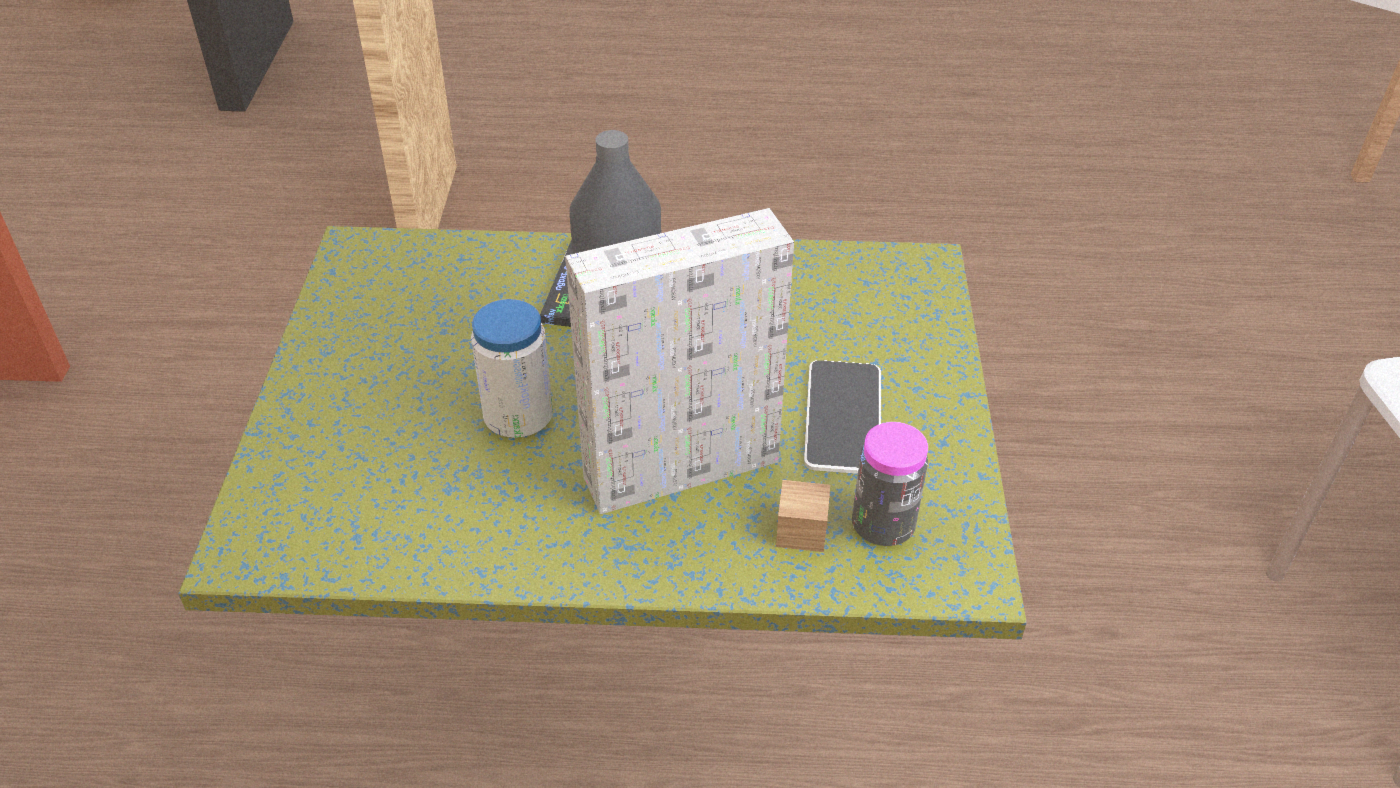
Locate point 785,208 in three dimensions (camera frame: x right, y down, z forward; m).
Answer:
(0.189, -0.411, 2.866)

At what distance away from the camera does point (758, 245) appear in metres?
1.12

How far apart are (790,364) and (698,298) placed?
12.68 inches

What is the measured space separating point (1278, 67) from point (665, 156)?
162.1cm

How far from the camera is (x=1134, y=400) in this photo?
2.44 metres

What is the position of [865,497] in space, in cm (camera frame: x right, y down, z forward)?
(15.4, 9.7, 120.7)

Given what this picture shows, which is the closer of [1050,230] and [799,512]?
[799,512]

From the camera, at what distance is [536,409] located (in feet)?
4.34

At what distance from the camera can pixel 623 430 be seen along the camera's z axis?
120.3 centimetres

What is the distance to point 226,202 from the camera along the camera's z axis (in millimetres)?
2867

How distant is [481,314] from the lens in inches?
50.37

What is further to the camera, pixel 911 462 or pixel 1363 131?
pixel 1363 131

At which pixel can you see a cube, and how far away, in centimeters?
(803, 515), 121.2 centimeters

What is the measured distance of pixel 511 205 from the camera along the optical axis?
286.6 centimetres

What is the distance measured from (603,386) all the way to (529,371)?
153 mm

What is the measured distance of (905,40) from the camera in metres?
3.40

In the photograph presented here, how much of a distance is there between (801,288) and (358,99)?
2003 millimetres

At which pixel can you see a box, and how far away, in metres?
[680,356], 1.166 metres

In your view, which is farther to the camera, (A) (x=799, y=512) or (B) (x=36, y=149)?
(B) (x=36, y=149)
